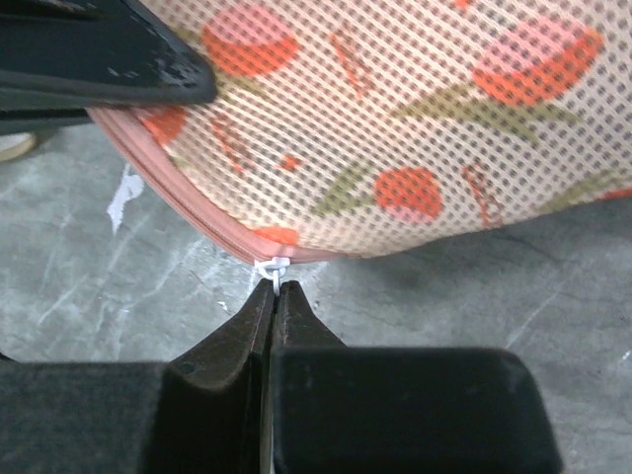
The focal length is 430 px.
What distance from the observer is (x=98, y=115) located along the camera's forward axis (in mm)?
125

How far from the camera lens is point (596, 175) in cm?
12.9

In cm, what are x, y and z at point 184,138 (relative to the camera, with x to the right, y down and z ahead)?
(-4.2, -3.1, 13.5)

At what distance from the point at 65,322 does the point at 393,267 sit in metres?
0.18

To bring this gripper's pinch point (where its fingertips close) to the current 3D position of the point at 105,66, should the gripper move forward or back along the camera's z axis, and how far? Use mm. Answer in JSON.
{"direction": "back", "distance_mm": 38}

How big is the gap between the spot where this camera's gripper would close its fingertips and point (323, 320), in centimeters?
4.9

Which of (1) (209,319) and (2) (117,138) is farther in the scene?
(1) (209,319)

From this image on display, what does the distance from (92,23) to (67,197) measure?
0.14m

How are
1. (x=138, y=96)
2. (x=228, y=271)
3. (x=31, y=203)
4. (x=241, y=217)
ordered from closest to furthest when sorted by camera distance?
(x=138, y=96), (x=241, y=217), (x=228, y=271), (x=31, y=203)

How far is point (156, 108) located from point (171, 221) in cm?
8.5

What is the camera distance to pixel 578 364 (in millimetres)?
167

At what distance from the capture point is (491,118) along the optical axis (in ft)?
0.41

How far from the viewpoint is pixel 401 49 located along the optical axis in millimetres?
130

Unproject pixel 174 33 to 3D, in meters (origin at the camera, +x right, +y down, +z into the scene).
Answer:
(-0.042, -0.061, 0.125)

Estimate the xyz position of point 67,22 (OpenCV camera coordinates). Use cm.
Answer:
(-6.5, -5.6, 10.8)

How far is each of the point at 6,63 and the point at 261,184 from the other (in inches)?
2.88

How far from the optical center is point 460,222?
0.451 feet

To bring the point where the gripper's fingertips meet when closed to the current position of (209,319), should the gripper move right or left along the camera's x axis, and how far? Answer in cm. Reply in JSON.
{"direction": "left", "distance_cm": 4.0}

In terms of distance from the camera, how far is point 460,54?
0.12m

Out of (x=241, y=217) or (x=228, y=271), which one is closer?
(x=241, y=217)

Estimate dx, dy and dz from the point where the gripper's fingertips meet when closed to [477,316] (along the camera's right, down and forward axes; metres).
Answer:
(0.076, 0.014, 0.025)

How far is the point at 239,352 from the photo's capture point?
0.268ft

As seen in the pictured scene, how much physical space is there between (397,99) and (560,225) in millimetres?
82

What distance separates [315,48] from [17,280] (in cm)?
22.0

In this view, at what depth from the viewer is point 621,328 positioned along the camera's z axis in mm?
161

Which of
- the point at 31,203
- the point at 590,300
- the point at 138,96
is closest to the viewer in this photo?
the point at 138,96

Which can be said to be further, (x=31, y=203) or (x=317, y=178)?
(x=31, y=203)
